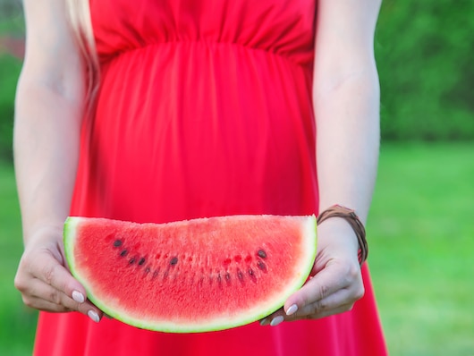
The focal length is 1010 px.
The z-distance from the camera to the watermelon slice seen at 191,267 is 1115 millimetres.
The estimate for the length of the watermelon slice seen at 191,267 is 265 millimetres.
